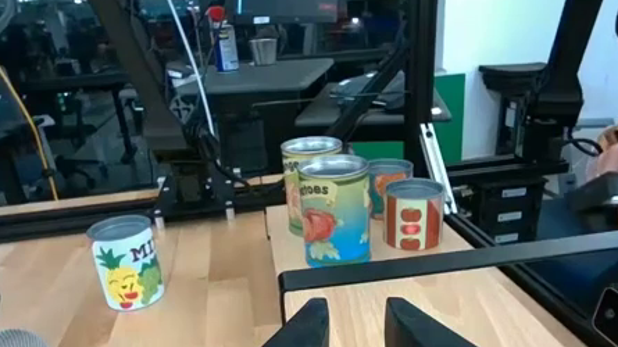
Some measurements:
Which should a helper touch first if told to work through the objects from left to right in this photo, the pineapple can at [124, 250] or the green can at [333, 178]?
The pineapple can.
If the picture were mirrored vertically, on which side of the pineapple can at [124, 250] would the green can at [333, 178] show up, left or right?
Right.
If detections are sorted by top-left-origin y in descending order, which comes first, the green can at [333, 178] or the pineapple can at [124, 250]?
The pineapple can.
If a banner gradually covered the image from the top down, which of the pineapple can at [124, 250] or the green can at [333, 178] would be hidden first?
The green can.
